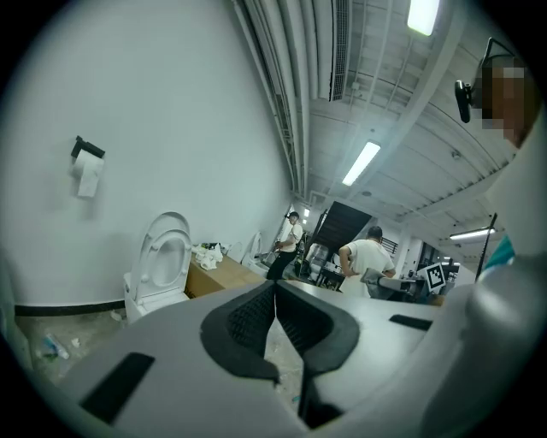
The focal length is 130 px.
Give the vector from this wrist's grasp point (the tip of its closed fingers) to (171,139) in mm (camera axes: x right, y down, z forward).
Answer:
(-688, -578, 537)

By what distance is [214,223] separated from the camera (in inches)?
55.56

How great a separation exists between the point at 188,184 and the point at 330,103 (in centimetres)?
194.5

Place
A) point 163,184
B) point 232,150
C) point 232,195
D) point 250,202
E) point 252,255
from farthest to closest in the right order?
point 252,255 → point 250,202 → point 232,195 → point 232,150 → point 163,184

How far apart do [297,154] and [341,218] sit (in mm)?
2864

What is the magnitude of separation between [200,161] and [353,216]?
418.5 cm

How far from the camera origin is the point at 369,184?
2391 mm

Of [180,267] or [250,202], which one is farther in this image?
[250,202]

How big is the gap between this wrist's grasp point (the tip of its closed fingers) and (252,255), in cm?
243.4

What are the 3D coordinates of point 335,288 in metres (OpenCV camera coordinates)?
(1.507, 1.711, 2.732)

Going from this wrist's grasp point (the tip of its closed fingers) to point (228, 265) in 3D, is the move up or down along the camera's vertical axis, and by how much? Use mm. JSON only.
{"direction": "down", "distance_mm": 412}

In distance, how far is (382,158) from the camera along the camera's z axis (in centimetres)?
159.6

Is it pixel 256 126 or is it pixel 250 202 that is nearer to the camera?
pixel 256 126

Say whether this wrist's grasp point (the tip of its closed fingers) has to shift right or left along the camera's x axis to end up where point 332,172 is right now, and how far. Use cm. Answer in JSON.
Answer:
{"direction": "right", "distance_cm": 133.8}

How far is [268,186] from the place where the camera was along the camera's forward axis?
7.783ft

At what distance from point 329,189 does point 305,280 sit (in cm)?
263.3

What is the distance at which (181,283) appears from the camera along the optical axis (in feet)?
2.431

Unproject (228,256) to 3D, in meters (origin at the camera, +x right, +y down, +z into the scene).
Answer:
(-0.538, 0.456, 1.474)

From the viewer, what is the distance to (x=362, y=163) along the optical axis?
5.288ft

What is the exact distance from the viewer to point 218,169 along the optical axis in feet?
3.820

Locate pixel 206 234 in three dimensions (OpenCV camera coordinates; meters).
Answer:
(-0.750, 0.184, 1.345)

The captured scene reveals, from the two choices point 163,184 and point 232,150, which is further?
point 232,150

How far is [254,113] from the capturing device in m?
1.236

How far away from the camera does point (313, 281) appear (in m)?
3.435

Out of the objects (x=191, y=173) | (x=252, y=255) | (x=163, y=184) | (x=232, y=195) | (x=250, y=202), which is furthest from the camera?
(x=252, y=255)

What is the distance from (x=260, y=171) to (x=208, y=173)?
0.976m

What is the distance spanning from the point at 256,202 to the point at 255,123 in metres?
1.211
